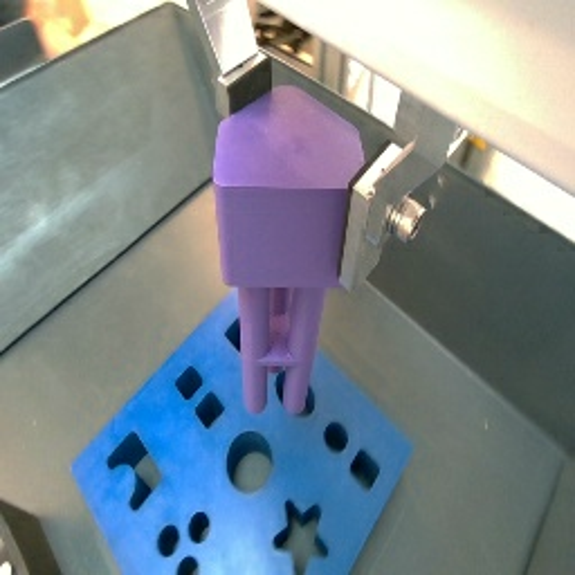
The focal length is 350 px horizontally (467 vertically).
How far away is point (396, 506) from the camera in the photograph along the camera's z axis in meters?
0.347

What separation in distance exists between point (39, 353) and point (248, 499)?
0.313 m

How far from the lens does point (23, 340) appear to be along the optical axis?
0.445m

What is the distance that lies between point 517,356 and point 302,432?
234 mm

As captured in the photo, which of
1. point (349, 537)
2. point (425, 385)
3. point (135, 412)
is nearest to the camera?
point (349, 537)

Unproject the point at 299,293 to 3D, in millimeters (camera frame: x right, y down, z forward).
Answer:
(9, 2, 160)

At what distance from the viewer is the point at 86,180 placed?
18.92 inches

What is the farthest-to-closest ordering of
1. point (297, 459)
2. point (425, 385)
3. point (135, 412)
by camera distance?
point (425, 385), point (135, 412), point (297, 459)

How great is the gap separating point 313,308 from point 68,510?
1.116 ft

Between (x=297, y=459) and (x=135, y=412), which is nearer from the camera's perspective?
(x=297, y=459)

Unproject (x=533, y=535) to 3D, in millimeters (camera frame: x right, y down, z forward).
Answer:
(242, 179, 333)

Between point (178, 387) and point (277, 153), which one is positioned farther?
point (178, 387)

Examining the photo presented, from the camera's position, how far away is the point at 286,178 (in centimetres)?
12.2

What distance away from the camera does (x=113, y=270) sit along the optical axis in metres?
0.493

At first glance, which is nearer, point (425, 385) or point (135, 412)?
point (135, 412)

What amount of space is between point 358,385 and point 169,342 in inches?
9.21

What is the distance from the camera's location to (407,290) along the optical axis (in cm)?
43.1

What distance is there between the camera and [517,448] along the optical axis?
37.0cm

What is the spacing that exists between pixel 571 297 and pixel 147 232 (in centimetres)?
51.1

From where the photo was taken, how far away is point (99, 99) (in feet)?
1.606

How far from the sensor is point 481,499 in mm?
348

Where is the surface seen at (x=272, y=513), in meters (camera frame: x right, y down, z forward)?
(-0.007, 0.147, 0.302)

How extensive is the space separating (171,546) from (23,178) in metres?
0.385
